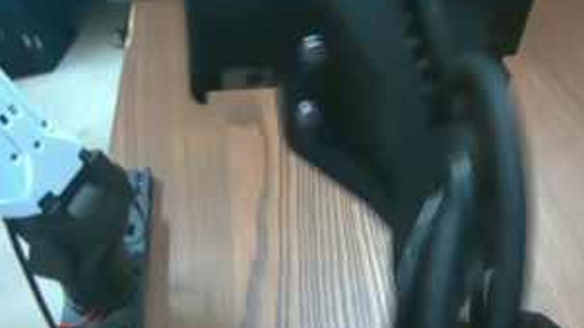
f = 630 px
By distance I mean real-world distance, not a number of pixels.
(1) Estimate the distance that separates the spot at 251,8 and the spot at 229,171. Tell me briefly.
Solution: Approximately 552 millimeters.
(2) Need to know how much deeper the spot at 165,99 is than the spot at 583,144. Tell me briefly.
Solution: 153 millimeters more distance.
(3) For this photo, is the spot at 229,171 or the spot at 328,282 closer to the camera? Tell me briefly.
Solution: The spot at 328,282, it seems.
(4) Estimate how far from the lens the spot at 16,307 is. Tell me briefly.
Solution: Around 1665 millimeters.
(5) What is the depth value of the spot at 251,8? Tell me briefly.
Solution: 163 millimeters, roughly.
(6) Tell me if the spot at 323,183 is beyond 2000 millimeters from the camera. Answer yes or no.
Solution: no
